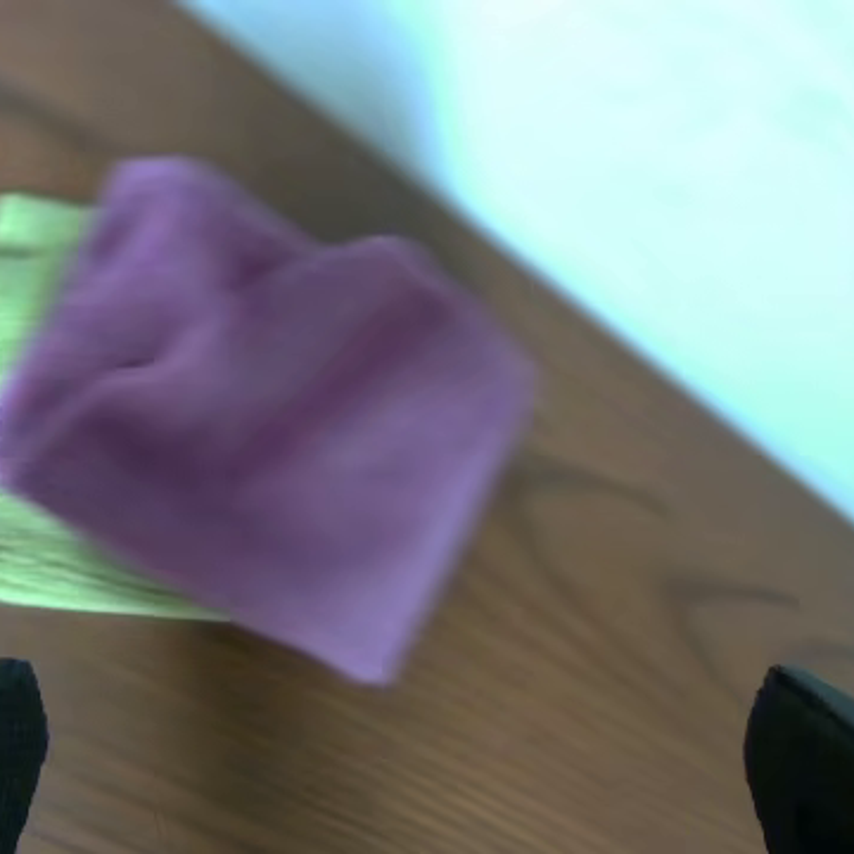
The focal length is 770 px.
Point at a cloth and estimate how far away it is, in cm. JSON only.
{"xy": [257, 413], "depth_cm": 21.2}
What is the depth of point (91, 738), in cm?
24.5
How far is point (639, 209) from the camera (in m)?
0.346
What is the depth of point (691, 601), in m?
0.387
